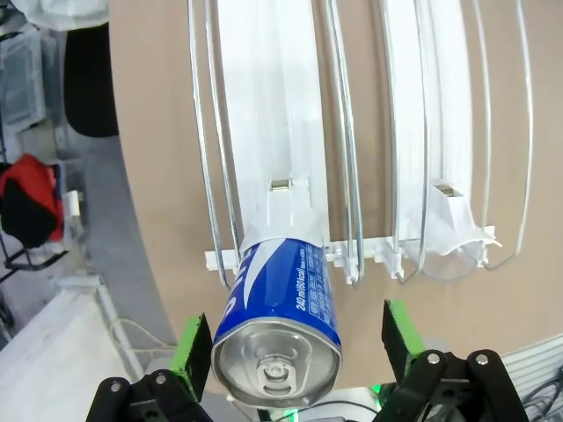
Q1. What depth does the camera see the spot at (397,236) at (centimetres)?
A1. roughly 23 centimetres

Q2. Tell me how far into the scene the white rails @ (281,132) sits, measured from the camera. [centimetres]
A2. roughly 21 centimetres

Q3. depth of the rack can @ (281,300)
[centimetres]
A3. roughly 12 centimetres

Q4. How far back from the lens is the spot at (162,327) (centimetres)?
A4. roughly 139 centimetres

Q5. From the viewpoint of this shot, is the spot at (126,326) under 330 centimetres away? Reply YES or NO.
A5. YES

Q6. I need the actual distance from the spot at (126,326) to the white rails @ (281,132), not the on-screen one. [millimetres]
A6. roughly 1538 millimetres

